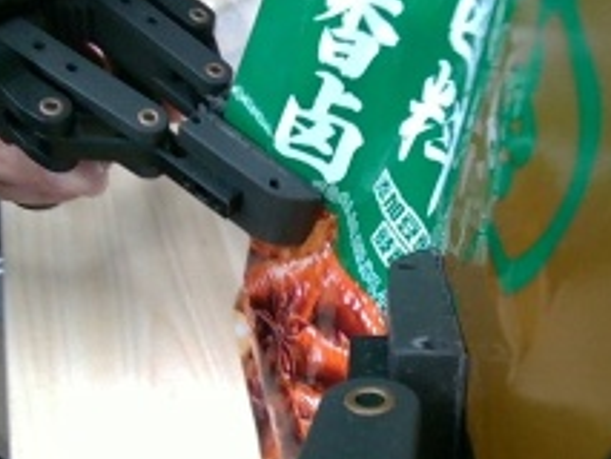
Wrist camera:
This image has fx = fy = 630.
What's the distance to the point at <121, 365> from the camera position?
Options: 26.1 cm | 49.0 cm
26.1 cm
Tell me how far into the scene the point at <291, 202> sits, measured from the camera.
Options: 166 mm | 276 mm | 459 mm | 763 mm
166 mm
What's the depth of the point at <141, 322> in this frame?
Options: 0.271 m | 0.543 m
0.271 m
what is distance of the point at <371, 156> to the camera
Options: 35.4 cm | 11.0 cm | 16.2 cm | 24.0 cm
16.2 cm
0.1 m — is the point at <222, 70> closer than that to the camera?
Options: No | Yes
No
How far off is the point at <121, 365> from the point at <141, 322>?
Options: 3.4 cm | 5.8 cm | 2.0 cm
2.0 cm
